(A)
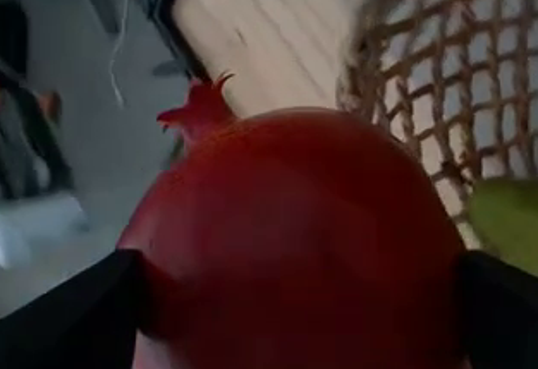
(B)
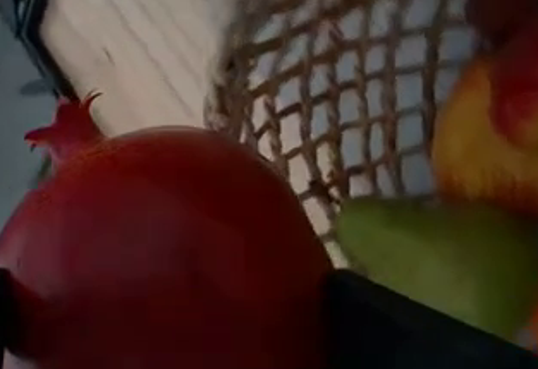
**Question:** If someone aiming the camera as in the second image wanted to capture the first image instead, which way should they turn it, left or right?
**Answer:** left

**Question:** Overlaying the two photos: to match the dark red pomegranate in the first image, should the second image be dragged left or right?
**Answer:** right

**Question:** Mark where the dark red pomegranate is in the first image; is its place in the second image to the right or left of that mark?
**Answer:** left

